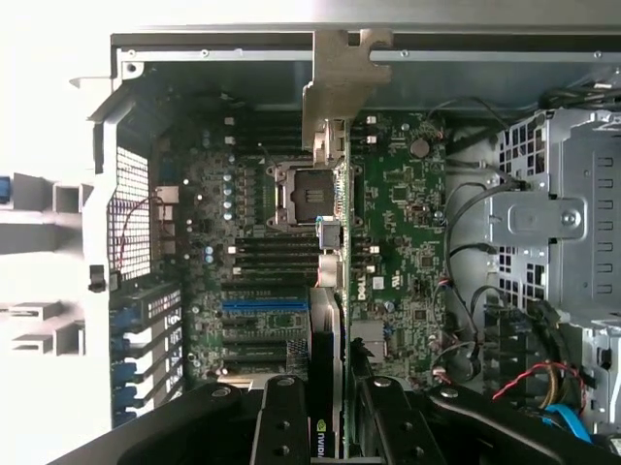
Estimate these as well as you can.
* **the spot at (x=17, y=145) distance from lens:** 43 centimeters
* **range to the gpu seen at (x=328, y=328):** 13 centimeters
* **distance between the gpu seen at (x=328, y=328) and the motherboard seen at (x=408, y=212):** 30 centimeters
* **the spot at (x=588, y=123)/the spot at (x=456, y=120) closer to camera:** The spot at (x=588, y=123)
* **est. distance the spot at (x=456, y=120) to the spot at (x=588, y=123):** 15 centimeters
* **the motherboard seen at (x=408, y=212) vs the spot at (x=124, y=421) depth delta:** 12 centimeters
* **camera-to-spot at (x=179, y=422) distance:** 8 centimeters
